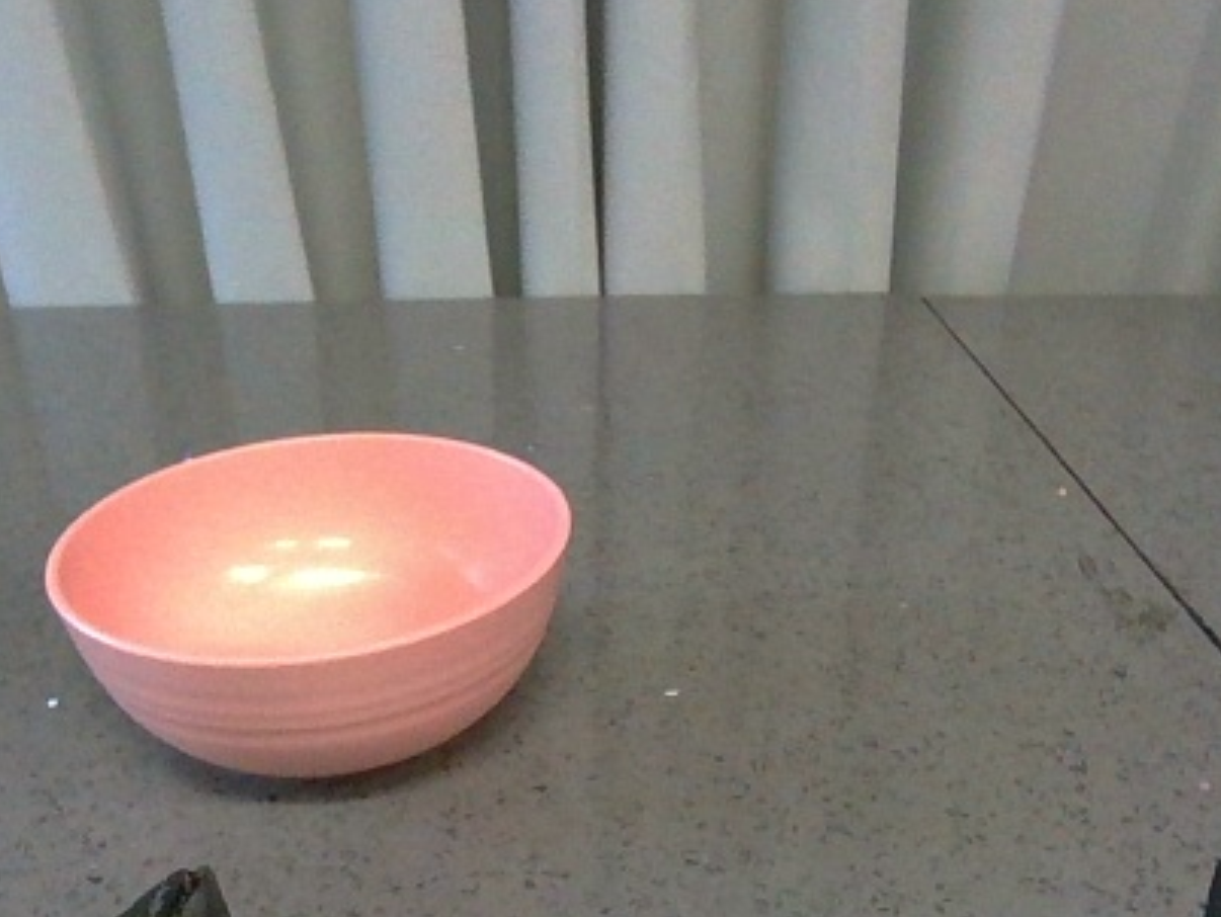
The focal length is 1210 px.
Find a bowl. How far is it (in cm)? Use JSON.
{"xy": [314, 599], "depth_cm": 39.5}
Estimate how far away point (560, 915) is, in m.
0.273
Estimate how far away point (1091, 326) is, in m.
0.642
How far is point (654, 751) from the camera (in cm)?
32.6
